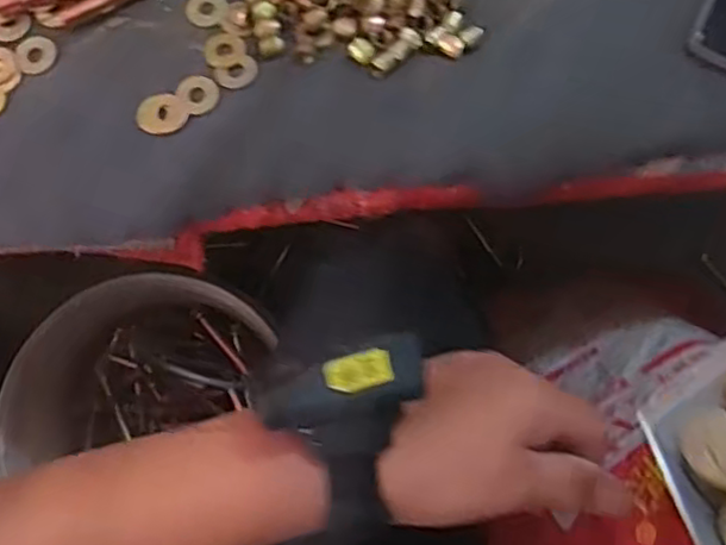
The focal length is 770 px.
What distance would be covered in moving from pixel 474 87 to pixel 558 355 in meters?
0.282

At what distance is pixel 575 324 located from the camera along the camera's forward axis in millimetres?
689

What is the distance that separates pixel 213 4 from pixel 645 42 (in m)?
0.260

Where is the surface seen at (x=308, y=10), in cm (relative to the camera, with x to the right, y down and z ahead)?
(-3.3, -15.9, 45.5)

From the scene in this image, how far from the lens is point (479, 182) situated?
46.6 centimetres

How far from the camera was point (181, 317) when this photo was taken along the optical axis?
2.536 ft

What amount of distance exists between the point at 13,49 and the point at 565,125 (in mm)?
335

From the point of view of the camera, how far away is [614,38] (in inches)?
18.53

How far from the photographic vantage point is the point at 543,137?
0.466 m

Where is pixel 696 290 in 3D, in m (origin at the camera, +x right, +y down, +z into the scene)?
(0.385, 0.018, 0.949)

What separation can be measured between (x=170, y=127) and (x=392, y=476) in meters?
0.238

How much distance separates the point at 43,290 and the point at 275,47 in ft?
1.787

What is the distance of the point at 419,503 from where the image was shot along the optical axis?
0.322 metres

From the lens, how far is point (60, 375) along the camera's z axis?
2.115ft

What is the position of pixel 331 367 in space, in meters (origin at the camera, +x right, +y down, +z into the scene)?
(-0.013, 0.036, 0.306)

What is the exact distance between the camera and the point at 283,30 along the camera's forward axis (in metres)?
0.457

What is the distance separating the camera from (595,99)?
1.536ft
